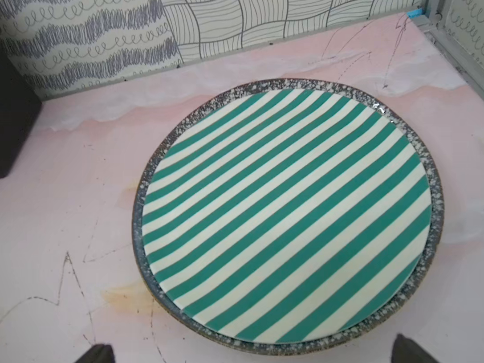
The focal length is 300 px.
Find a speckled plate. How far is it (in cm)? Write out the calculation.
Position in the image: (286, 230)
Edge pixels: (133, 217), (442, 217)
Apparent size = 442 − 133 = 309 px
Physical size ≈ 26.1 cm
Distance = focal length × physical size ÷ apparent size = 300 × 26.1 ÷ 309 = 25.3 cm
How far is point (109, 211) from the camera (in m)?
0.319
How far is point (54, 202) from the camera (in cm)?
34.1
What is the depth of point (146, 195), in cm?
29.7
